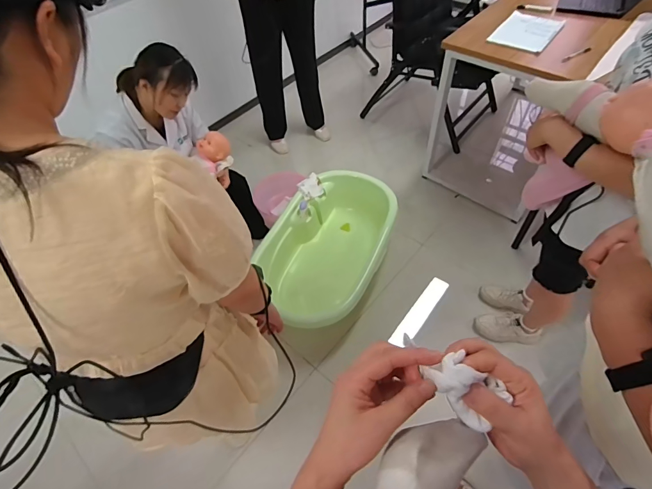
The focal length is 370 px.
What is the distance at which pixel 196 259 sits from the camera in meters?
0.489

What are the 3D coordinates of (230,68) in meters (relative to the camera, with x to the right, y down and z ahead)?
(-0.515, -0.952, 2.008)

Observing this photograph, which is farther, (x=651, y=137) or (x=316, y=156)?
(x=316, y=156)

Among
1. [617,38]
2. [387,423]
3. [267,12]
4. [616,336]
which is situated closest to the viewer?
[387,423]

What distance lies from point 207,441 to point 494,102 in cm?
236.0

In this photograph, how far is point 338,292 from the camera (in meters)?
1.777

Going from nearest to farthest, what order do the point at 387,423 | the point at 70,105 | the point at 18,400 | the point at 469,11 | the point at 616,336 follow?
the point at 387,423 < the point at 616,336 < the point at 18,400 < the point at 70,105 < the point at 469,11

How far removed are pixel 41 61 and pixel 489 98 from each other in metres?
2.300

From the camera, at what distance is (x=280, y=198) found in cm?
198.7

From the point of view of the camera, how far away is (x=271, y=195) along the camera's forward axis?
1.981 meters

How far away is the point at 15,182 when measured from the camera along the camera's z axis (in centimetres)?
35.3

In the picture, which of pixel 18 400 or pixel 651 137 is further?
pixel 18 400

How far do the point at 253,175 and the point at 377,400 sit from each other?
7.049ft

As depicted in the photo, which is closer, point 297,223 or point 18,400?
point 18,400

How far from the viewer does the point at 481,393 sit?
1.048 ft

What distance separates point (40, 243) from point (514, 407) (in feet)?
1.597

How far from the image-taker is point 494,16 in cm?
154.5

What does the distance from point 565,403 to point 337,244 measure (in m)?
1.347

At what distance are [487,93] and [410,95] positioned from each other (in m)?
0.571

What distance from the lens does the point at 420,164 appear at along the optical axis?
2.014 m

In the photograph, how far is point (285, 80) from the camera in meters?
2.049

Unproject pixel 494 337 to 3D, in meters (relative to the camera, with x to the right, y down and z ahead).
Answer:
(0.659, 0.364, 1.449)

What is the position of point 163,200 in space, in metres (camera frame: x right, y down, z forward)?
(-0.186, -0.051, 0.422)
